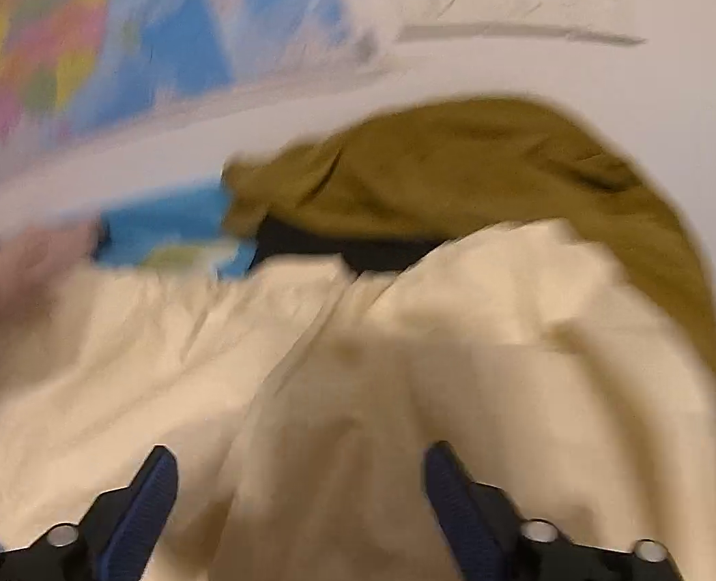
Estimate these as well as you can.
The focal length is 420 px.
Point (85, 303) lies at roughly 28.8 cm from the camera.
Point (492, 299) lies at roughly 21.7 cm from the camera.
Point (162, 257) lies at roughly 46.8 cm from the camera.
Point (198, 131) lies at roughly 44.7 cm from the camera.
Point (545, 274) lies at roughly 21.3 cm from the camera.
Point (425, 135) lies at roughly 36.1 cm from the camera.
